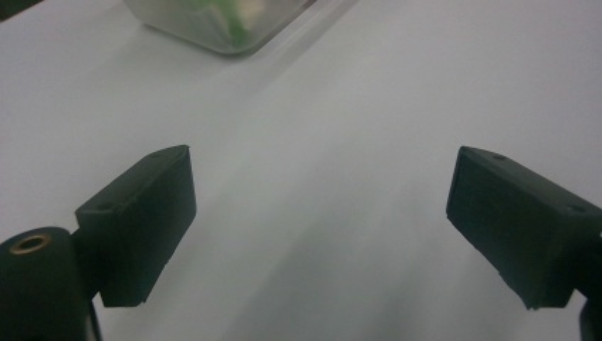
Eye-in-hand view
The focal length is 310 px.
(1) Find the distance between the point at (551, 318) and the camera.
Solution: 10.4 centimetres.
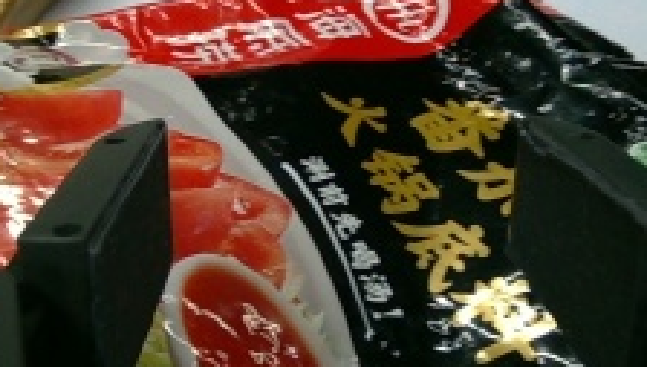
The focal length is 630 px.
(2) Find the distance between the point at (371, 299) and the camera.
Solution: 12.6 centimetres.
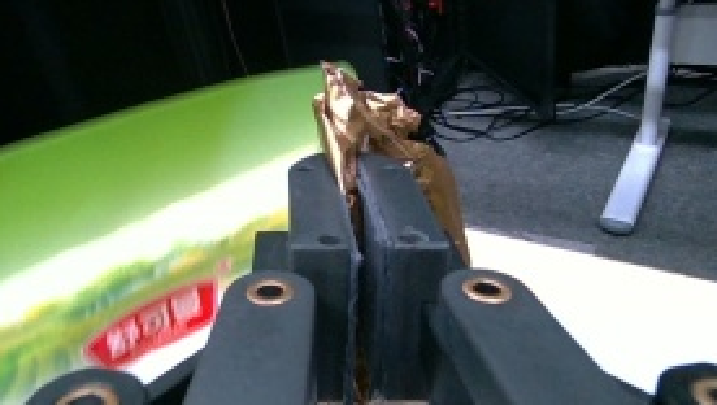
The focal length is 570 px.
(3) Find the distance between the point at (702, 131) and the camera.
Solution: 164.1 centimetres.
